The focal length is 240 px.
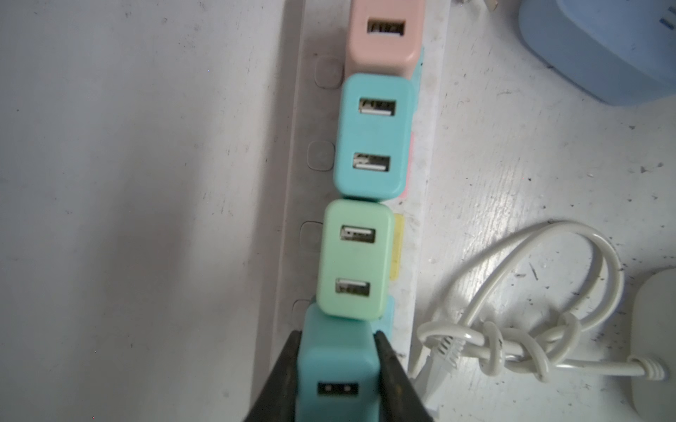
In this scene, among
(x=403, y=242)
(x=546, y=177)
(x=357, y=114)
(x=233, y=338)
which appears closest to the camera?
(x=357, y=114)

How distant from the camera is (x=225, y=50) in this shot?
0.535 ft

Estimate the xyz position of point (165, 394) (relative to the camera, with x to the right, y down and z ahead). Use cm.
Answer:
(-12.6, 13.0, 17.5)

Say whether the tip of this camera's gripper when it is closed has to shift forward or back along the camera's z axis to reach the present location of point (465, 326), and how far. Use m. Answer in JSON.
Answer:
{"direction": "forward", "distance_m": 0.040}

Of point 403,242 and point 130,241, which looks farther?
point 130,241

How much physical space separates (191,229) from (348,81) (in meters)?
0.149

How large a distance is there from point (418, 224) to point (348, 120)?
0.070 m

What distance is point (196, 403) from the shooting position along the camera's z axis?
6.84 inches

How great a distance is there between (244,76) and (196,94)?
0.036m

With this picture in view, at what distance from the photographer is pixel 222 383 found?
0.172 metres

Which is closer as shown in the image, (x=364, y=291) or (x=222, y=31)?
(x=364, y=291)

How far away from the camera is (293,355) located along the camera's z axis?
78 mm

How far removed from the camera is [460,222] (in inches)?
6.07

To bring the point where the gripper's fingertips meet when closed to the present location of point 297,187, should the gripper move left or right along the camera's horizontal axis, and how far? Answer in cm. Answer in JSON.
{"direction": "left", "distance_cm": 2.1}

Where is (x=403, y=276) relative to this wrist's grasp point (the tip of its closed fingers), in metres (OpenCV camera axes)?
(0.037, -0.015, 0.034)

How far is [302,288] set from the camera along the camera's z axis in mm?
133

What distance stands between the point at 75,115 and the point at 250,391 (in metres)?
0.227

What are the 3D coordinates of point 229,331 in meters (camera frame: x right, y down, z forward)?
(-0.076, 0.084, 0.170)

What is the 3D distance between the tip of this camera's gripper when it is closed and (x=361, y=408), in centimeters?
2.5

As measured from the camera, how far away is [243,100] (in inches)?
6.43

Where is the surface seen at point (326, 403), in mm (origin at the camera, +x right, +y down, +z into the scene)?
(-3, 56, 71)

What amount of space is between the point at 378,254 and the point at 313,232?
0.180ft

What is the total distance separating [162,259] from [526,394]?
0.864 feet

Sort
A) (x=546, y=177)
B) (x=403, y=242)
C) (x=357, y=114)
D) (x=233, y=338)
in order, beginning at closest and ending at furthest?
(x=357, y=114) → (x=403, y=242) → (x=546, y=177) → (x=233, y=338)

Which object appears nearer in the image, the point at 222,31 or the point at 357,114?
the point at 357,114

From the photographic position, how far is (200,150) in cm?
16.7

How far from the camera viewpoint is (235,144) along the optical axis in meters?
0.165
